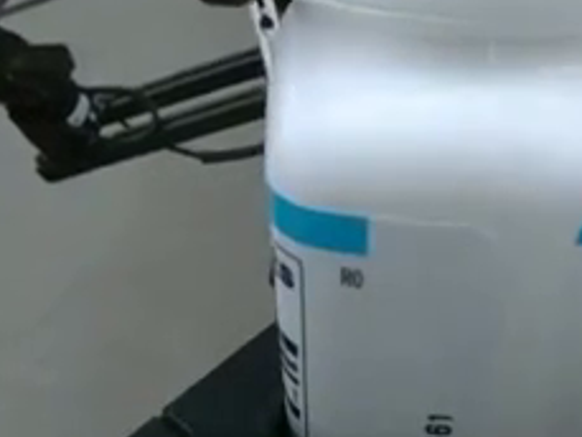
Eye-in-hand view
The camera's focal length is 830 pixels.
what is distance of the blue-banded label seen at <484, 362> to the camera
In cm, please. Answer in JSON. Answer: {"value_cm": 6.9}
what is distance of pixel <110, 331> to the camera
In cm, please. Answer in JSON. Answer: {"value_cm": 190.9}
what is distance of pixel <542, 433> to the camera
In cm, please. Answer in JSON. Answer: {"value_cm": 7.2}
